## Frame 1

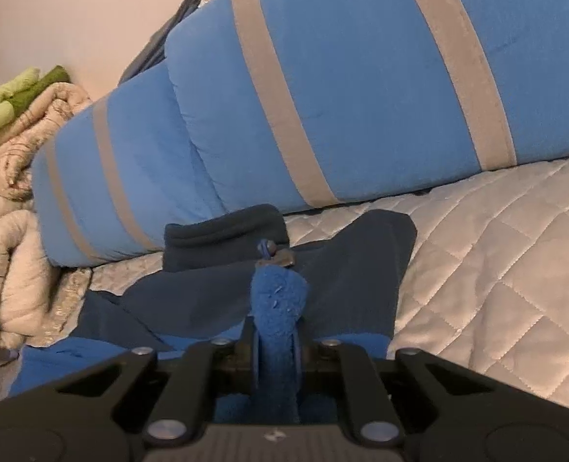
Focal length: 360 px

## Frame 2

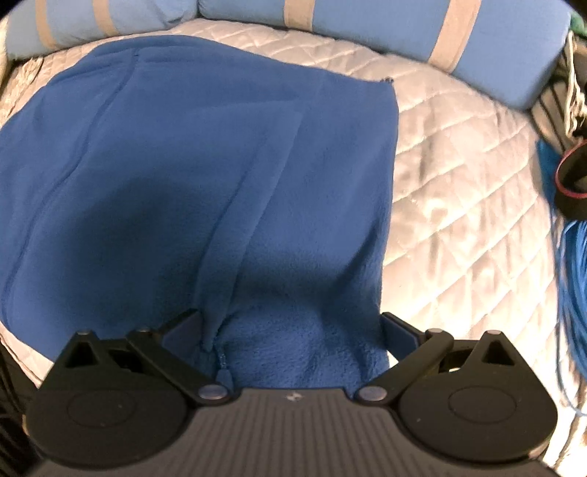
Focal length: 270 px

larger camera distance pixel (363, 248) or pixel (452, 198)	pixel (452, 198)
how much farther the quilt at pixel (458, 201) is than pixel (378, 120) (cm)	7
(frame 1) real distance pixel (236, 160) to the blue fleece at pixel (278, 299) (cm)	38
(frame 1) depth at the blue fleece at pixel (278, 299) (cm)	12
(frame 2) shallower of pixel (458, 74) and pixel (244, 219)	pixel (244, 219)
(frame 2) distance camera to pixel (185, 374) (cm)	6
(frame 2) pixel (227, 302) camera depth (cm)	13
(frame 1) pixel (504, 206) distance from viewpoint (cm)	27
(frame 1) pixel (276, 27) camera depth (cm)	37
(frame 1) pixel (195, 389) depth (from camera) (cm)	7
